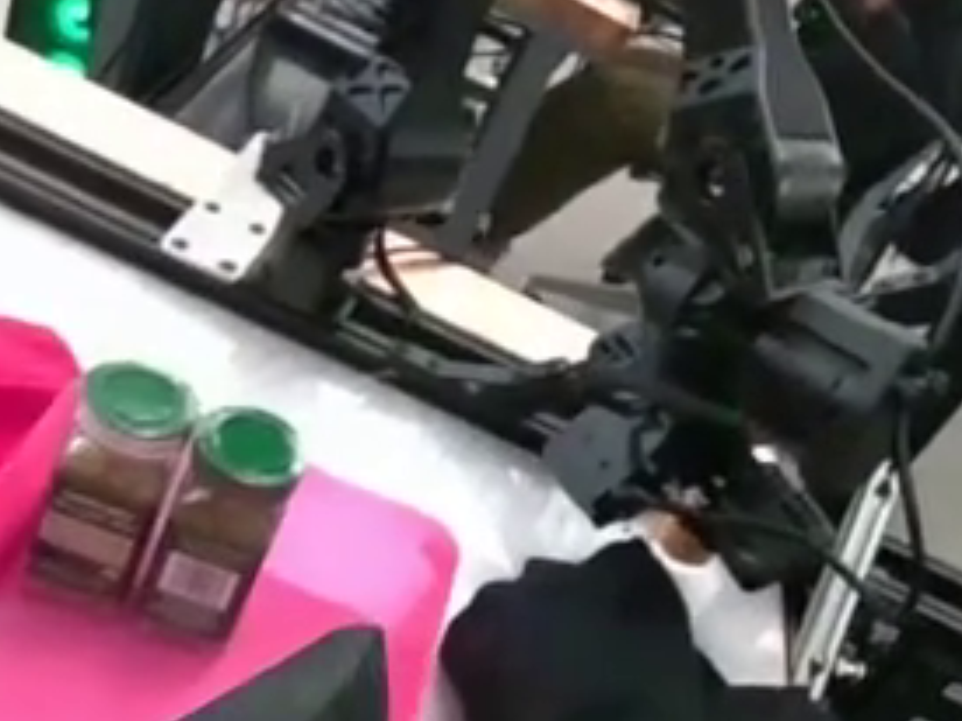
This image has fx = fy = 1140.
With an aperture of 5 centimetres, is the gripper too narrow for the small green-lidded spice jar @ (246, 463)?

no

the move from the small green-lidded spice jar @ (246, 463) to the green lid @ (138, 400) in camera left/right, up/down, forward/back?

left by 4.1 centimetres, up by 2.4 centimetres and back by 0.5 centimetres

